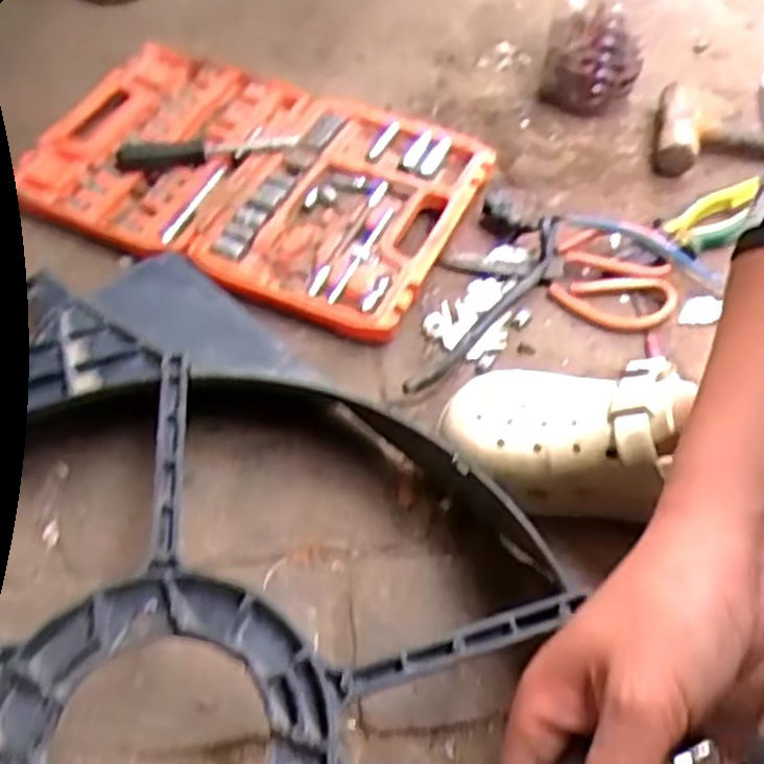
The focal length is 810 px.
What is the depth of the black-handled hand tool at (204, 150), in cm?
75.3
